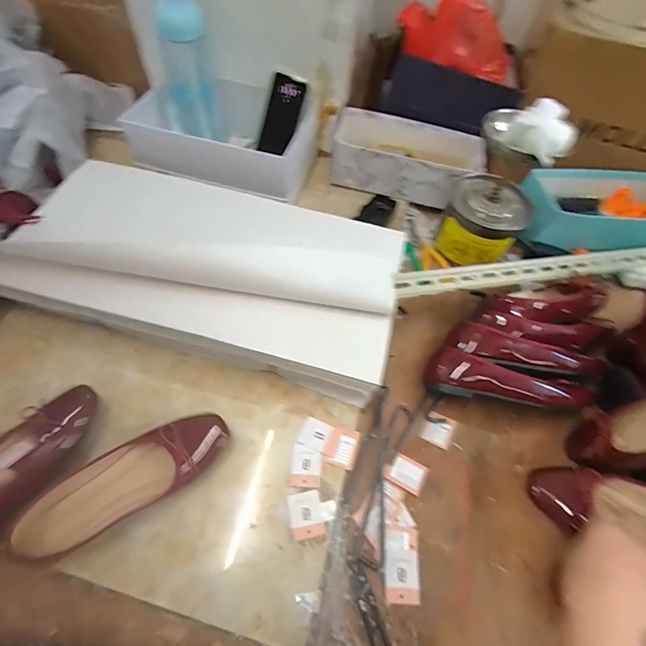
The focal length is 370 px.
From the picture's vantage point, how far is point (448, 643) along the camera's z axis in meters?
0.400

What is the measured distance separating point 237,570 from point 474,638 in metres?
0.274

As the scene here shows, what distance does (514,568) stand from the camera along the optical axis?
45.4cm

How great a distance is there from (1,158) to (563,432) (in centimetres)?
102.2

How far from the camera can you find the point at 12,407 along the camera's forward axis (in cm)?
47.0

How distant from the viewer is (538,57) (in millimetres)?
699

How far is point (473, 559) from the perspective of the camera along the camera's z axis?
1.471 feet

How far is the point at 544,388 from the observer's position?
1.705 feet

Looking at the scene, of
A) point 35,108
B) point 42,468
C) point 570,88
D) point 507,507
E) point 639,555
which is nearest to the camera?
point 639,555

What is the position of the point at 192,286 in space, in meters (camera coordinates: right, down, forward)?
(-0.173, -0.047, 0.484)

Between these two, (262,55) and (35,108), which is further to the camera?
(262,55)

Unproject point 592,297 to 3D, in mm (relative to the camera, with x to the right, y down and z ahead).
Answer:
(429, -40, 592)

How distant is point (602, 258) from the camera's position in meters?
0.647

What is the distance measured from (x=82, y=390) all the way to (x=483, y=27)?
31.84 inches

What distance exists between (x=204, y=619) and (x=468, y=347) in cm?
47.1

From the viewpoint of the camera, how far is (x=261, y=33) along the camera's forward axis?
2.282 feet

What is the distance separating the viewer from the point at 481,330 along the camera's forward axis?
56.0 centimetres

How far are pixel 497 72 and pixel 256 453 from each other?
0.780m

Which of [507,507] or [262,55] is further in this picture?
[262,55]

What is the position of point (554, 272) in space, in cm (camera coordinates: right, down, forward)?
(36.8, -8.0, 59.2)

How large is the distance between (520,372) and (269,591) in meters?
0.426

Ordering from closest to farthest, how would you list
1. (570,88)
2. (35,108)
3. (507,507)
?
1. (507,507)
2. (35,108)
3. (570,88)

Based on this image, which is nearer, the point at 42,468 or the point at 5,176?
the point at 42,468
